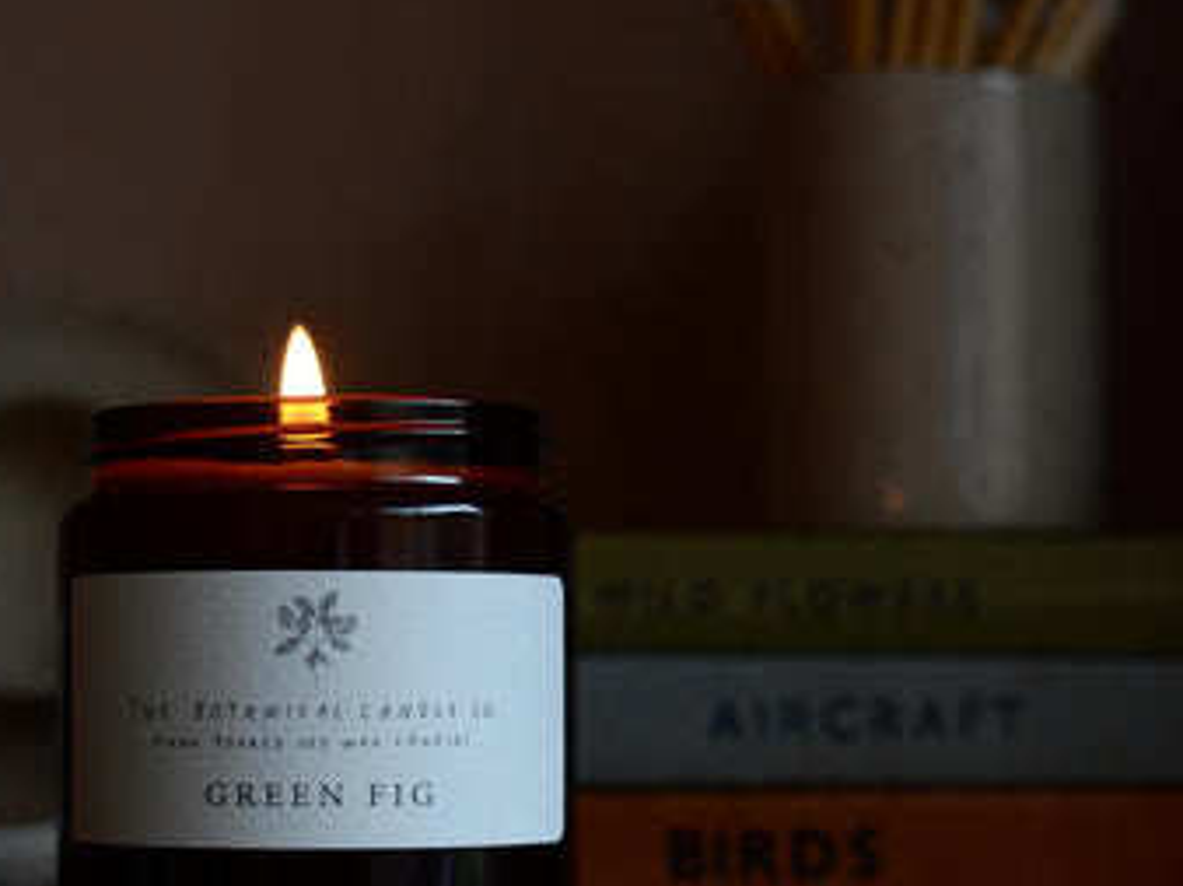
Prompt: What depth does the camera see the bundle of matches at?
Response: I'd say 62.2cm.

Prompt: Can you tell how far the white candle label is from the camera?
Response: The white candle label sits about 47.5cm away.

Prompt: 120cm: is the small white ceramic cup near (936, 306) farther than that from the camera? Return a boolean.
Response: False

Prompt: depth of the matchstick near (908, 1) relative to the lit candle in amber jar near (313, 681), how much more
Response: Roughly 14.8cm farther from the camera.

Prompt: Need depth of the point at (110, 292) from the camera.
Response: The depth is 69.7cm.

